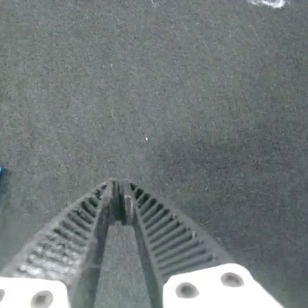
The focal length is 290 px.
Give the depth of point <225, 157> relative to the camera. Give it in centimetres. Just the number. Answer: 16.4
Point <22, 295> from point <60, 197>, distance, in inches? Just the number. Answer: 3.9
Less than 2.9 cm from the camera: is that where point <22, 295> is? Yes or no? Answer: no
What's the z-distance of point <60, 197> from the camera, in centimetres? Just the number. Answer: 16.3
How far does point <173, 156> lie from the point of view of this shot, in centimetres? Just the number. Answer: 16.4
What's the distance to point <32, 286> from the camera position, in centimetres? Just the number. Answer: 7.0
